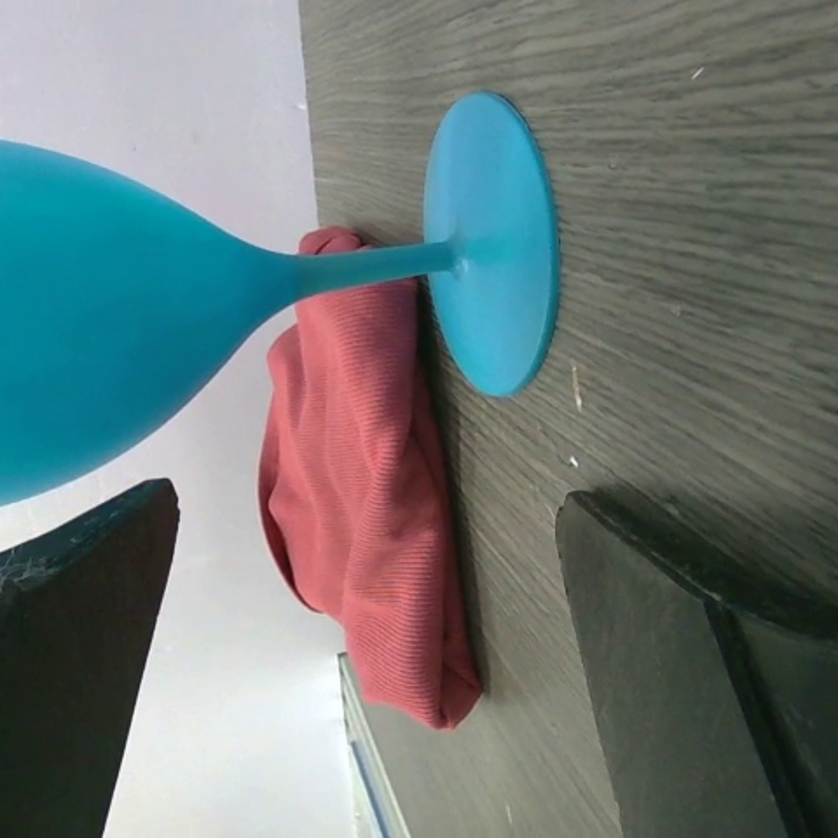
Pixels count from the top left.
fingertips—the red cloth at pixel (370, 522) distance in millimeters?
73
